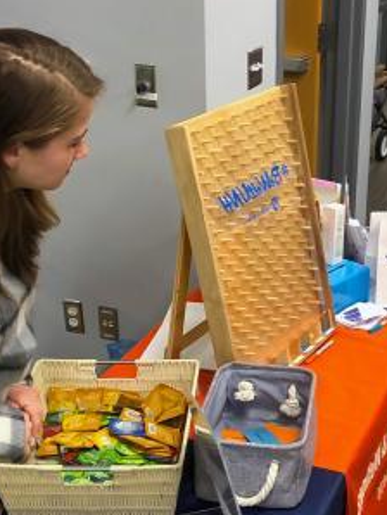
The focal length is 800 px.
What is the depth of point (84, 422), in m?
1.214
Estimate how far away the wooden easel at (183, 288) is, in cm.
144.7
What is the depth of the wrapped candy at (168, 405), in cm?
126.9
